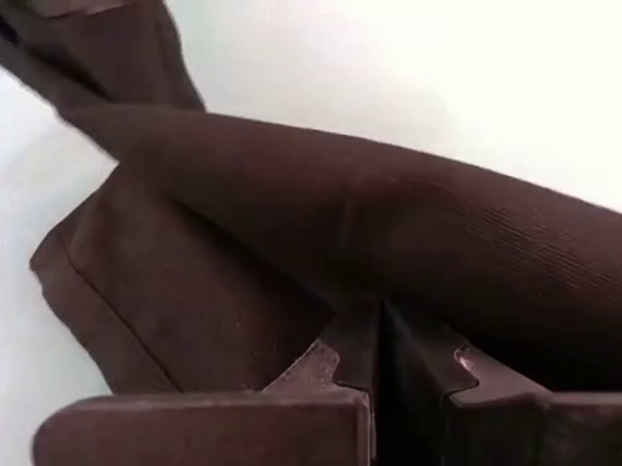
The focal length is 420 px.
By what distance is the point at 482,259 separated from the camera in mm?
80

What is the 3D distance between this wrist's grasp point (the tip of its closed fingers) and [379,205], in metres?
0.030

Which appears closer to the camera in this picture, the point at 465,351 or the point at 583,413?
the point at 583,413

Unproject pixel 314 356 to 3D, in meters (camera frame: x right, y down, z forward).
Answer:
(0.001, 0.020, 0.069)

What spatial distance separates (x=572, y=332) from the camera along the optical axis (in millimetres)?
75

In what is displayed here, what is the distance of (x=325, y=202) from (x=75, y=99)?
0.094 metres

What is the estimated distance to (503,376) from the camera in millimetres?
60

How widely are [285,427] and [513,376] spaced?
4.1 centimetres

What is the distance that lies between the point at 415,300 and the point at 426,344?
0.022 m

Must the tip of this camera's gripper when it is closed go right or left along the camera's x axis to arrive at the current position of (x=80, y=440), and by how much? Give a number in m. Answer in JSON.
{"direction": "left", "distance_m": 0.038}

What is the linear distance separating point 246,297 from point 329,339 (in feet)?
0.218

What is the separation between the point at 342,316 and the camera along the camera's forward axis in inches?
3.40

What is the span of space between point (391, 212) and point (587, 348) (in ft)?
0.153

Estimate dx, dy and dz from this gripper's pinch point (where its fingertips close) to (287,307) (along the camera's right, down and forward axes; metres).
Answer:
(-0.026, 0.003, 0.023)

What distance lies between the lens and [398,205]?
0.092 meters

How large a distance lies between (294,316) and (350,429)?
9.4 centimetres

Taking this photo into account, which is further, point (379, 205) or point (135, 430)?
point (379, 205)

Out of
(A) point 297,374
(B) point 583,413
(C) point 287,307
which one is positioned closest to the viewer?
(B) point 583,413

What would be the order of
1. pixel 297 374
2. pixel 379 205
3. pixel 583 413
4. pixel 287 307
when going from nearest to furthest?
pixel 583 413, pixel 297 374, pixel 379 205, pixel 287 307

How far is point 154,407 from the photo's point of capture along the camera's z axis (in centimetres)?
3.6

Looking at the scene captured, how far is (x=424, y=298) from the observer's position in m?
0.090

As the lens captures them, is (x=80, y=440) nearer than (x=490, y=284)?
Yes

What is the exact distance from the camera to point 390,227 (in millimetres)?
93

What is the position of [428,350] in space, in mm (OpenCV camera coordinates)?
(20, 20, 70)

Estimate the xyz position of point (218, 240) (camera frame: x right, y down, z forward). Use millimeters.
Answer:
(-32, 2, 149)

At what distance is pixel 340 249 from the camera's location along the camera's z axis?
0.103 m
